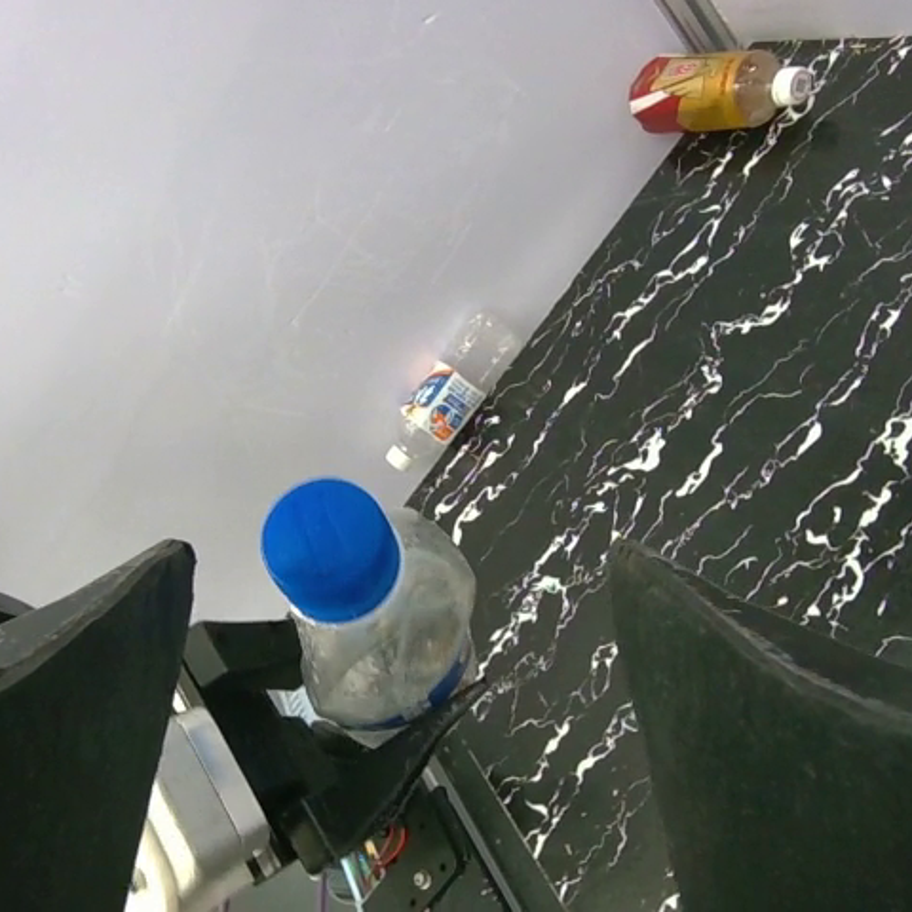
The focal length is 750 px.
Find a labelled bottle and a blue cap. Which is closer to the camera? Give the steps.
Labelled bottle: pixel (698, 94), depth: about 70.0 cm
Blue cap: pixel (331, 550), depth: about 17.1 cm
Depths: 17.1 < 70.0
Closer to the camera: blue cap
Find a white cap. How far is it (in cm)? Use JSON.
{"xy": [795, 80], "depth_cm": 64.2}
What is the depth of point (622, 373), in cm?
69.3
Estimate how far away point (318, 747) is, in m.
0.298
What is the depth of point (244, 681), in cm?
26.5
